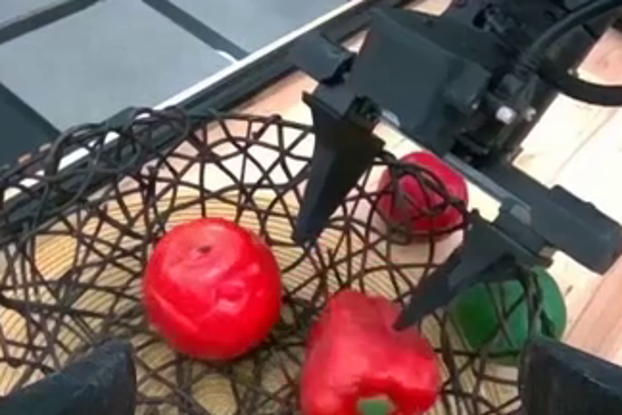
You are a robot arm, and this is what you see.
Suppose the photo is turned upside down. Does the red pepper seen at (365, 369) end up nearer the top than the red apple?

Yes.

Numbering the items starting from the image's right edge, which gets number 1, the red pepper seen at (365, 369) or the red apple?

The red pepper.

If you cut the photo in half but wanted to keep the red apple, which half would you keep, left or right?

Left.

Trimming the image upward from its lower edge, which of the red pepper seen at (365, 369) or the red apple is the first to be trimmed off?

The red pepper.

